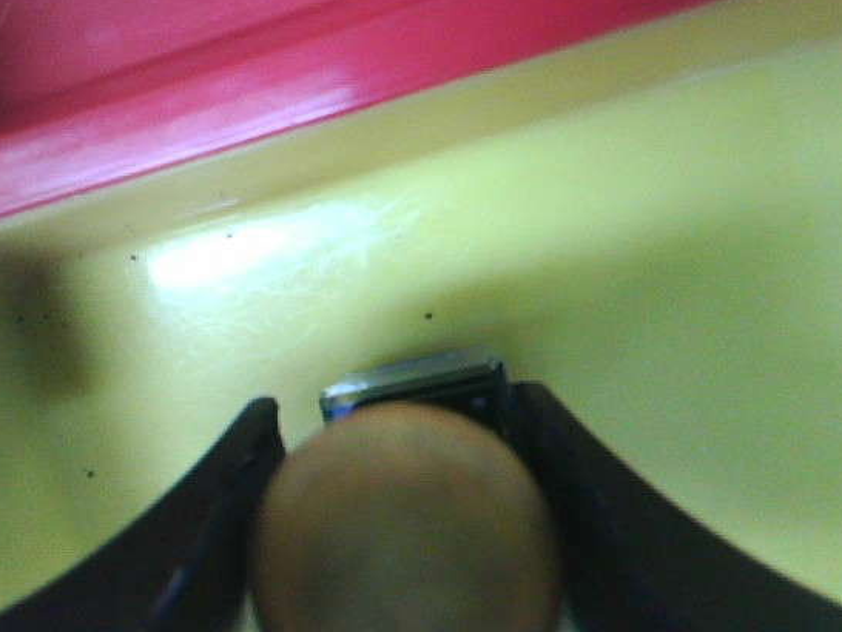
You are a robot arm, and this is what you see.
How far would the fingers have to move in a straight line to touch the red plastic tray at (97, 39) in metres? Round it.

0.11 m

